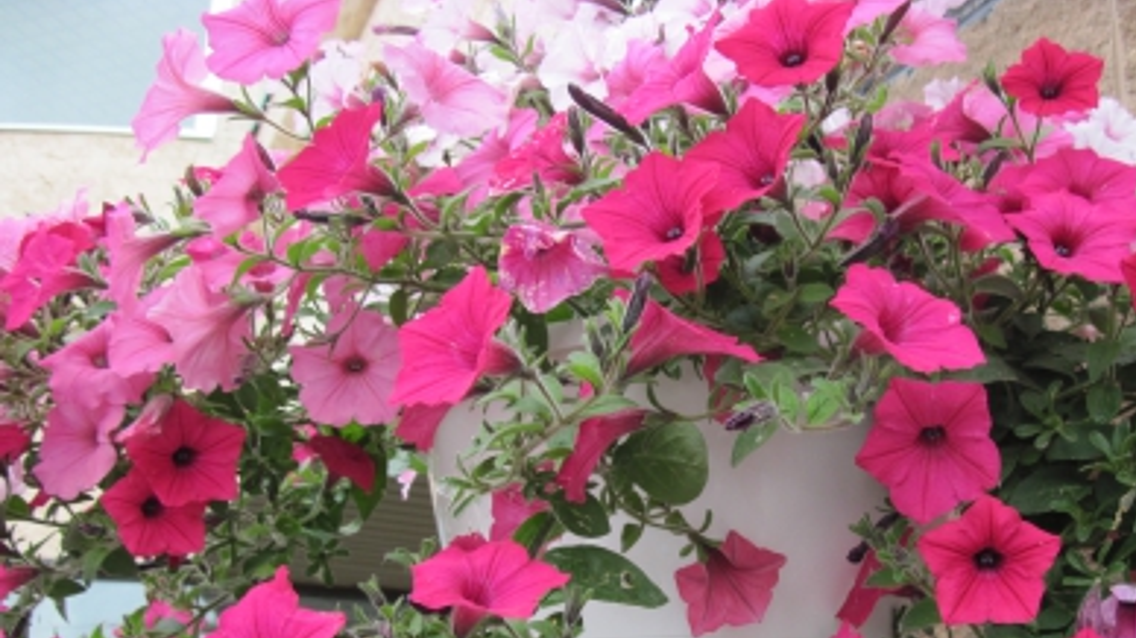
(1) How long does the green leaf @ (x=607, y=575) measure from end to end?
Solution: I'd put the green leaf @ (x=607, y=575) at 2.7 inches.
